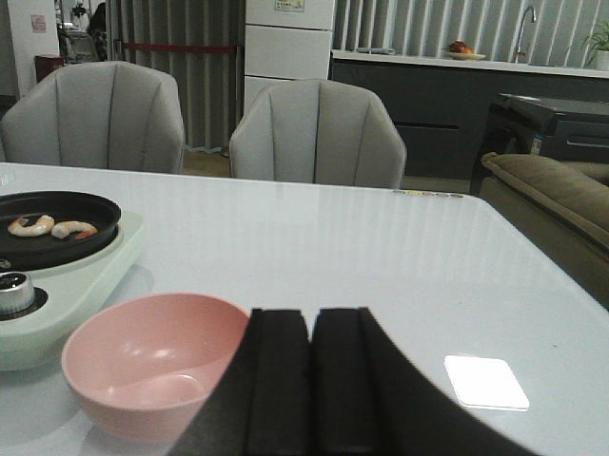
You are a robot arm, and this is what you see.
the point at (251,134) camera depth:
1.26 meters.
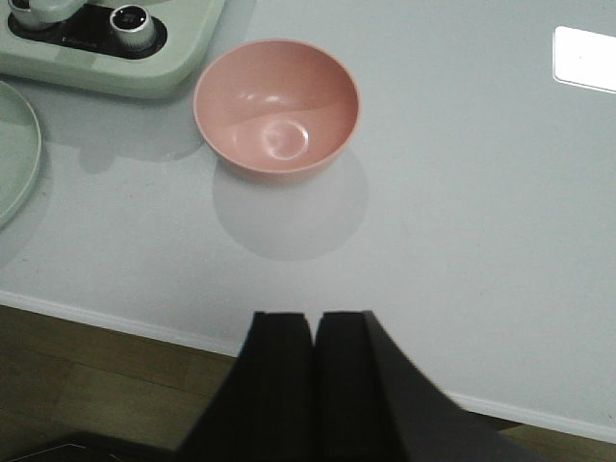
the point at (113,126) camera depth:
0.44 meters.
